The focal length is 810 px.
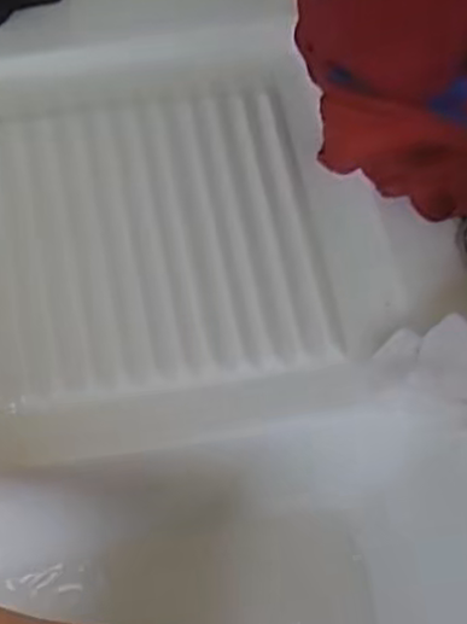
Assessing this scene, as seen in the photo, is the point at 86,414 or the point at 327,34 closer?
the point at 86,414

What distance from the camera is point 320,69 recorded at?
1.668 feet

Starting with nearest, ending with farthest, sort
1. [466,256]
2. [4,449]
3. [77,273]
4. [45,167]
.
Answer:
[4,449] → [466,256] → [45,167] → [77,273]

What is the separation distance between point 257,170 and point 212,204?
0.123 ft

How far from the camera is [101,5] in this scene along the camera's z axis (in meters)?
0.573

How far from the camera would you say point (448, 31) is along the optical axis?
46.8 centimetres

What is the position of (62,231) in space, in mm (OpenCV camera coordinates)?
(-121, -55, 577)

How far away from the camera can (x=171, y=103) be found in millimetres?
549

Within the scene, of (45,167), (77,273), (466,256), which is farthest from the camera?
(77,273)

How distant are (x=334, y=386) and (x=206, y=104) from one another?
0.690 feet

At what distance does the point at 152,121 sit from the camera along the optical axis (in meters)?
0.553

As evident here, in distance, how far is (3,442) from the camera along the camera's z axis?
1.367 ft

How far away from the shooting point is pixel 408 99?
469 mm

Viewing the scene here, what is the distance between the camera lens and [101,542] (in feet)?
1.673

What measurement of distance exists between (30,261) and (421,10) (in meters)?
0.290

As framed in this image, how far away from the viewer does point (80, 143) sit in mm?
548

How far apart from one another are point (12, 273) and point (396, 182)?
0.890ft

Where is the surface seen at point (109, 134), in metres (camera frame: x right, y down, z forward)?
(-0.083, -0.112, 0.553)

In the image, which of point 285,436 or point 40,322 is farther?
point 40,322

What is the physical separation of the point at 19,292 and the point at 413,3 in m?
0.313

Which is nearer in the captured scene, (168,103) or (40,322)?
(168,103)

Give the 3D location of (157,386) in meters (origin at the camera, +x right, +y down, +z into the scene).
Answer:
(-0.042, 0.041, 0.445)

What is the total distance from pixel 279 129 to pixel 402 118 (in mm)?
122
